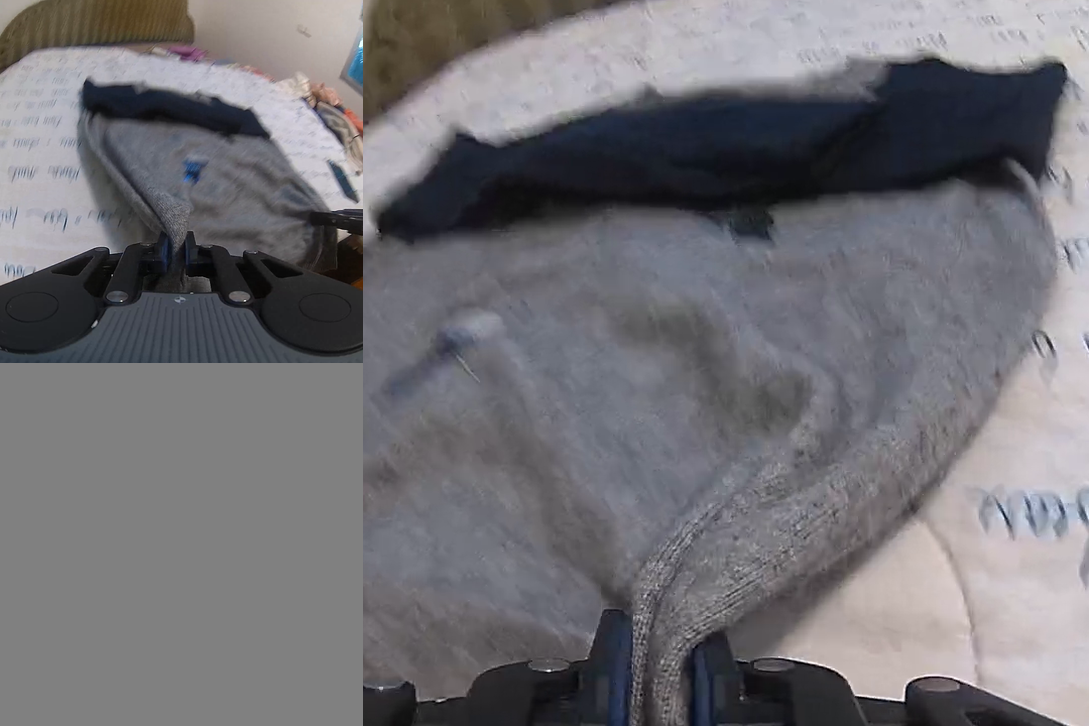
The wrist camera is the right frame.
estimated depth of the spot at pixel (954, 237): 27.7 cm
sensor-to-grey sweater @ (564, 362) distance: 26.9 cm
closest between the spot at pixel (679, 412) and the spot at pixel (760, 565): the spot at pixel (760, 565)
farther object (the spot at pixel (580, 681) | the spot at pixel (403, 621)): the spot at pixel (403, 621)
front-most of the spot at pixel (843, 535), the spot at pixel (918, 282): the spot at pixel (843, 535)
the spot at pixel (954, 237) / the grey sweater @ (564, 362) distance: 15.3 cm
